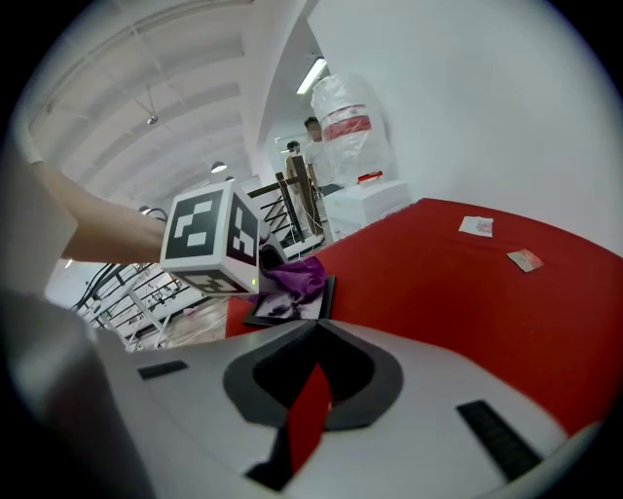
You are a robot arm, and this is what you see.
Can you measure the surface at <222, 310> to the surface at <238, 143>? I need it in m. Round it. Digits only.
4.72
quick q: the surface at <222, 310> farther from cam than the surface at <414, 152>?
yes
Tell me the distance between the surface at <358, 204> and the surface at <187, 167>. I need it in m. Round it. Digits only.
5.65
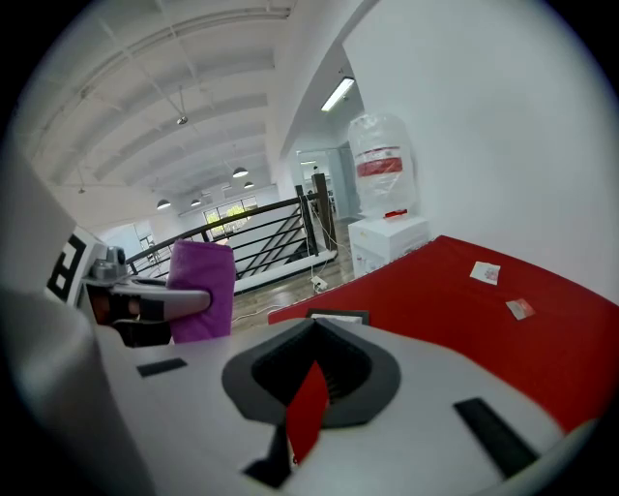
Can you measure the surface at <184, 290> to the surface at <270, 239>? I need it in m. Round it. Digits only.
2.32
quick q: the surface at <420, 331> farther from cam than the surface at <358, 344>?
yes
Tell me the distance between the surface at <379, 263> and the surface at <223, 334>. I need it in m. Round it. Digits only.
0.61
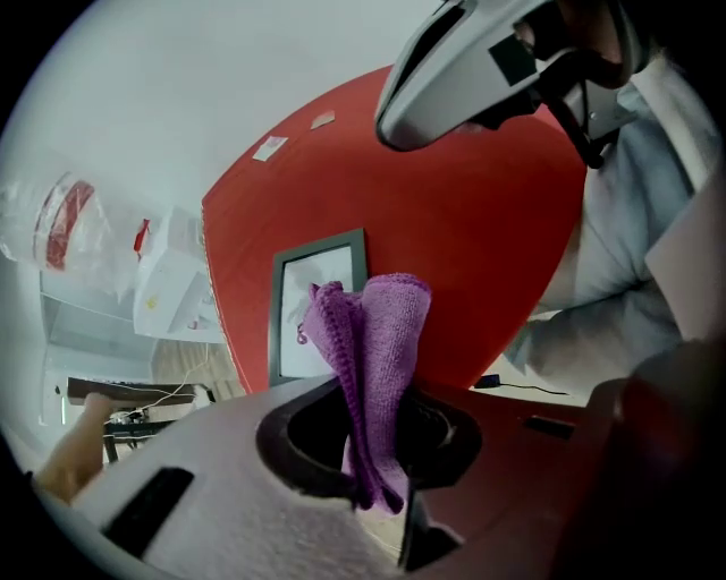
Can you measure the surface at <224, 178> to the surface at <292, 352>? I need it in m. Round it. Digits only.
0.62
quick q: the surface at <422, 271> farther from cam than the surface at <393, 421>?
yes
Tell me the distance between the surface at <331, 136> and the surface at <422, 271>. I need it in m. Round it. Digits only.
0.34
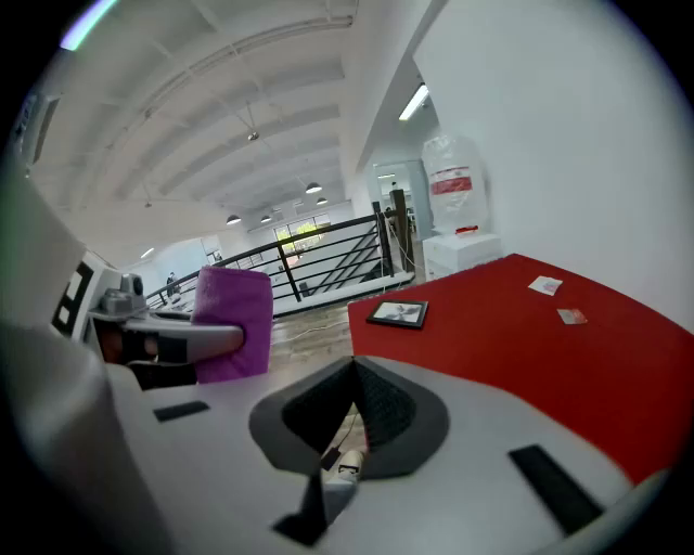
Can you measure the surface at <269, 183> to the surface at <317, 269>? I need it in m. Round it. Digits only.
4.34
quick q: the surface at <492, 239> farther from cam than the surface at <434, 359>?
yes
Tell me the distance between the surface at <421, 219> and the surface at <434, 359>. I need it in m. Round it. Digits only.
5.00
